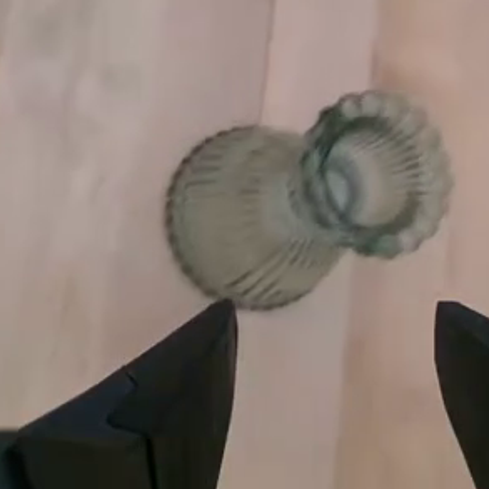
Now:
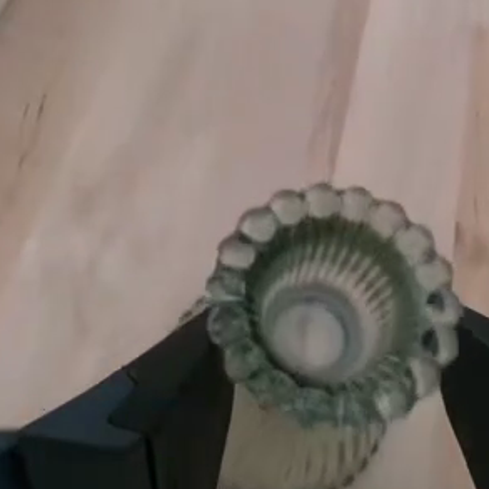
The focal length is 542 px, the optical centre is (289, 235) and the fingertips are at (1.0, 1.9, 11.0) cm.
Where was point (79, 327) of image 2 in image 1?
[67, 153]
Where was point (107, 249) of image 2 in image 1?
[79, 81]
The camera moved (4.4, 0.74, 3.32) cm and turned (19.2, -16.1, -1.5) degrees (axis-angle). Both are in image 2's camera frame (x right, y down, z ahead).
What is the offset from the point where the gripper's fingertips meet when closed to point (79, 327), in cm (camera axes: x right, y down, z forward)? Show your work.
Match in image 1: (67, 153)
Lens distortion: small
Without the rotation = (67, 153) rotated by (-19.2, 16.1, 1.5) degrees = (231, 333)
Shift in x = 231 - 79 = 152 px
Pixels from centre = 231 - 289 = -58 px
Depth = (focal length * move right - pixels from centre * move ahead) / shift = (542 * 4.4 - (-58) * 3.32) / 152 = (2384.8 - (-192.56)) / 152 = 2577.36 / 152 = 17.0 cm
Right of the camera = (x - centre x) * depth / focal length = (79 - 289) * 17.0 / 542 = -6.6 cm
Down from the camera = (y - centre y) * depth / focal length = (327 - 235) * 17.0 / 542 = 2.9 cm
From the fingertips = (right, down, depth) - fingertips = (-6.6, 2.9, 17.0) - (1.0, 1.9, 11.0) = (-7.6, 1.0, 6.0) cm
Between the fingers? no
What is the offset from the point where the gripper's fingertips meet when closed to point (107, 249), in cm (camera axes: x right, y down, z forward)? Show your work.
Match in image 1: (79, 81)
Lens distortion: small
Without the rotation = (79, 81) rotated by (-19.2, 16.1, 1.5) degrees = (248, 268)
Shift in x = 248 - 107 = 141 px
Pixels from centre = 248 - 289 = -41 px
Depth = (focal length * move right - pixels from centre * move ahead) / shift = (542 * 4.4 - (-41) * 3.32) / 141 = (2384.8 - (-136.12)) / 141 = 2520.92 / 141 = 17.9 cm
Right of the camera = (x - centre x) * depth / focal length = (107 - 289) * 17.9 / 542 = -6.0 cm
Down from the camera = (y - centre y) * depth / focal length = (249 - 235) * 17.9 / 542 = 0.5 cm
From the fingertips = (right, down, depth) - fingertips = (-6.0, 0.5, 17.9) - (1.0, 1.9, 11.0) = (-7.0, -1.4, 6.9) cm
Between the fingers? no
